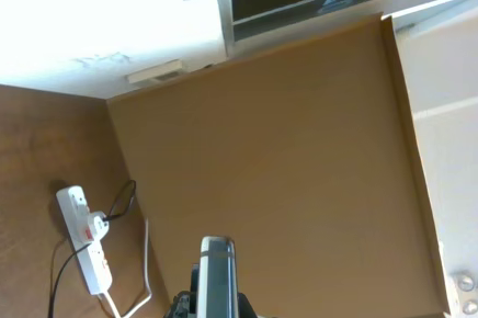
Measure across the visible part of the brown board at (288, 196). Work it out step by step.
Physical span ≈ 75.2 cm
Edge pixels: (152, 227), (421, 167)
Span in the image = √((421 − 152)² + (227 − 167)²) = 276 px
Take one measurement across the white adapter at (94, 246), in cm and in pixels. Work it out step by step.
Physical span ≈ 20.4 cm
Edge pixels: (74, 187), (109, 288)
Span in the image = √((109 − 74)² + (288 − 187)²) = 107 px
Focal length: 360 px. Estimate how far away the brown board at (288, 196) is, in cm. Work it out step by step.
Depth = focal length × physical span / span in the image = 360 × 75.2 / 276 = 98.1 cm
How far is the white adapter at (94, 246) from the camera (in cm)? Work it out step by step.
Depth = focal length × physical span / span in the image = 360 × 20.4 / 107 = 68.6 cm
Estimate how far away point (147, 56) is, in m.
0.612
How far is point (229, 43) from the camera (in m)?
0.844
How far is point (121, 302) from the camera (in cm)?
77.9
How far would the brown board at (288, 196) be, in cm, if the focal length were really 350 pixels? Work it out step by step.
Depth = focal length × physical span / span in the image = 350 × 75.2 / 276 = 95.4 cm
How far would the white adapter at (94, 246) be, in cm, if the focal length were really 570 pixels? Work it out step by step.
Depth = focal length × physical span / span in the image = 570 × 20.4 / 107 = 108.7 cm
